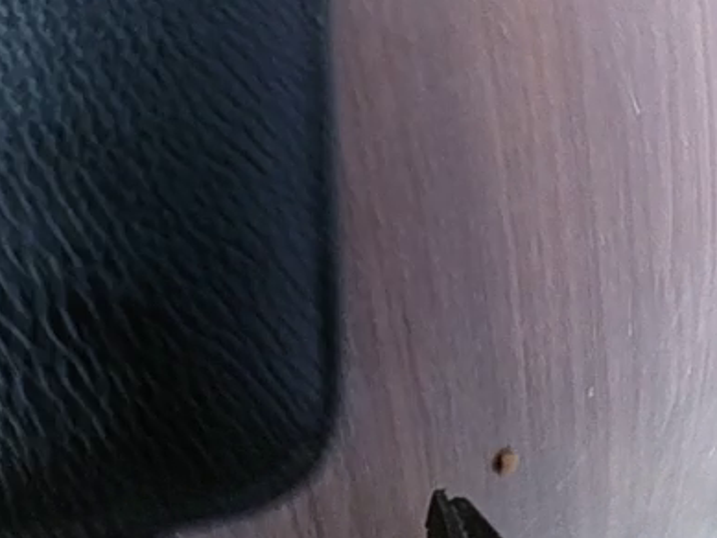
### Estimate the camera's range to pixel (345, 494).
It's about 6.1 inches away.

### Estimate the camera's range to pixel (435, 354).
It's about 6.3 inches away.

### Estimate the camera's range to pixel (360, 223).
It's about 5.4 inches away.

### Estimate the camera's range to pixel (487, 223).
It's about 6.3 inches away.

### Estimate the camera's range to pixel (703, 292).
It's about 10.2 inches away.

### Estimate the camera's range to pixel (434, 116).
It's about 5.6 inches away.

